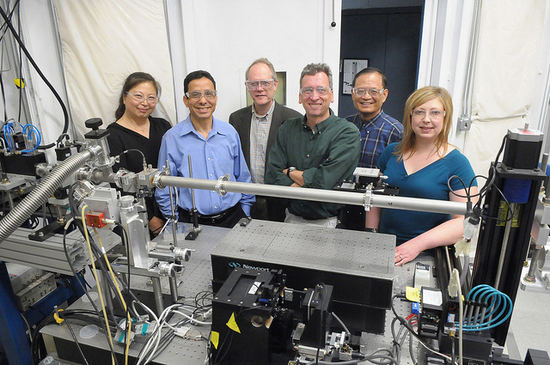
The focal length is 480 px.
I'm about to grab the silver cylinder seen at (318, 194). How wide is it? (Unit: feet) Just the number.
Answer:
0.1
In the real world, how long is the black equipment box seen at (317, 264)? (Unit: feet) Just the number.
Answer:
2.0
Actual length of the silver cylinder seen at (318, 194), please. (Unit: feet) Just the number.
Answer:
3.4
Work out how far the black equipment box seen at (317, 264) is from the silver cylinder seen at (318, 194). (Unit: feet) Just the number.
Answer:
0.8
